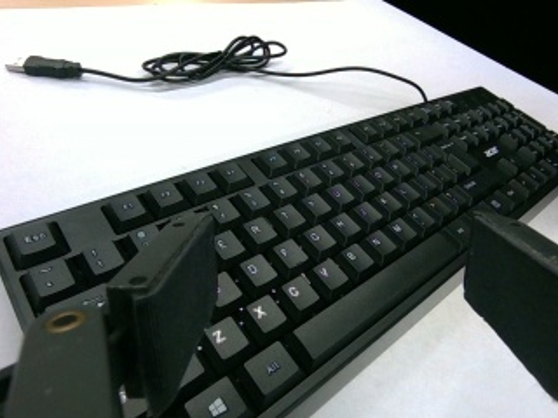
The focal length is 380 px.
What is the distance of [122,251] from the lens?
172mm

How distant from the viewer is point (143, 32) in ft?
1.209

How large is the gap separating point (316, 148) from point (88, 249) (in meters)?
0.142

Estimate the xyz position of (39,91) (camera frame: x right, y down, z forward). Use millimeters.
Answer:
(-164, -81, 273)

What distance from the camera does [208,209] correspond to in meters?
0.193

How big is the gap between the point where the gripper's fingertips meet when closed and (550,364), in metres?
0.060

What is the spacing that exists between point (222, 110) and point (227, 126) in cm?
2.1

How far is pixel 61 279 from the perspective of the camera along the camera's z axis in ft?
0.508

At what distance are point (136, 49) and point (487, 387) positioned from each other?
0.360 m

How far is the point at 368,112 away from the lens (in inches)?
13.37

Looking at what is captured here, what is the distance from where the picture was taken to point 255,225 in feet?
0.625

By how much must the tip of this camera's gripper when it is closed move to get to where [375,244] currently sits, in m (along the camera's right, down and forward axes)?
(0.032, 0.011, 0.084)

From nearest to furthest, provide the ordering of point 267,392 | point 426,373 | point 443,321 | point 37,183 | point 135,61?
1. point 267,392
2. point 426,373
3. point 443,321
4. point 37,183
5. point 135,61

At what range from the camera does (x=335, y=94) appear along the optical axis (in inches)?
13.83

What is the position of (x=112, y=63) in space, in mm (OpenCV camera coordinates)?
(-134, -118, 318)

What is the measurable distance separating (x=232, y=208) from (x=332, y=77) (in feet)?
0.774

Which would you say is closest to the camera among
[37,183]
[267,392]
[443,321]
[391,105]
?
[267,392]

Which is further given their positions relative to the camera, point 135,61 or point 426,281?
point 135,61

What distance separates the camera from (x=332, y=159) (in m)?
0.241

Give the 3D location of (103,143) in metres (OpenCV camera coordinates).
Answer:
(-0.109, -0.041, 0.247)

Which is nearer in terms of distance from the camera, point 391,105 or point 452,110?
point 452,110

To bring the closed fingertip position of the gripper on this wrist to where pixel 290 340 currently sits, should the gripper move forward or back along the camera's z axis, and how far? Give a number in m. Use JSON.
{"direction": "forward", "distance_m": 0.044}

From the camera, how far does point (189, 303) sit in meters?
0.086

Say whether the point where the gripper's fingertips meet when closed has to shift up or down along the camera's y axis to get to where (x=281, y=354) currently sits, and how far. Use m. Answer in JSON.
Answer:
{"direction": "down", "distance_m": 0.050}

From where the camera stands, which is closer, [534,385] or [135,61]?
[534,385]

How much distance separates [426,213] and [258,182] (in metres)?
0.102

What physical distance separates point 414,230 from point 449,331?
0.056m
